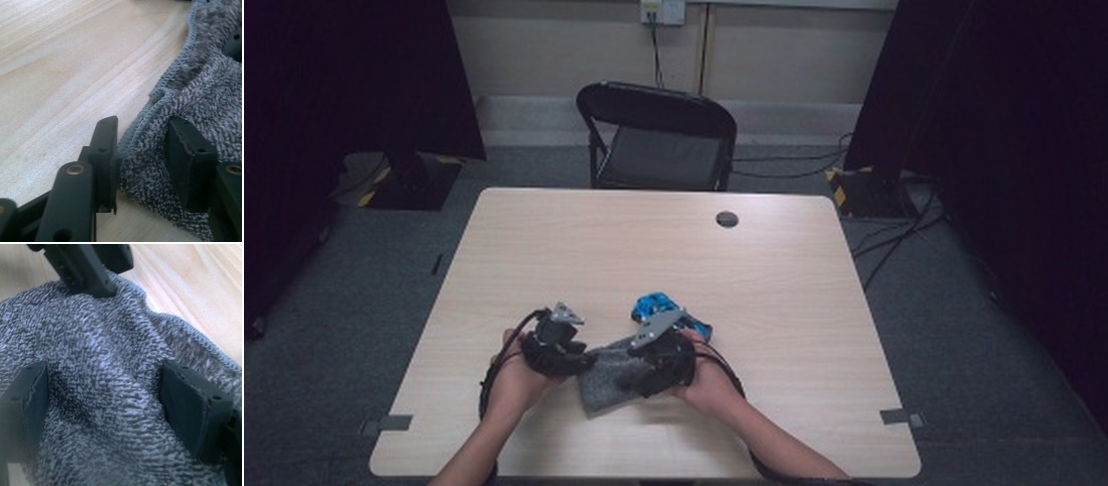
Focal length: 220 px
Looking at this photo, what's the depth of the cloth @ [99, 375]? No need to be exact.

8 centimetres.

Looking at this photo, what's the depth of the spot at pixel [235, 261]? No need to be exact.

17 centimetres.

Looking at this photo, what's the depth of the spot at pixel [47, 376]? No need to be exact.

9 centimetres.

Looking at this photo, what's the depth of the spot at pixel [123, 357]? No need to be exact.

9 centimetres.

Looking at this photo, what's the depth of the spot at pixel [46, 262]? No need to be exact.

17 centimetres.

Looking at this photo, what's the depth of the spot at pixel [175, 391]? No need to be exact.

8 centimetres.

When you look at this photo, can you tell me which of the two, the spot at pixel [91, 352] or the spot at pixel [104, 272], is positioned farther away from the camera that took it?

The spot at pixel [104, 272].

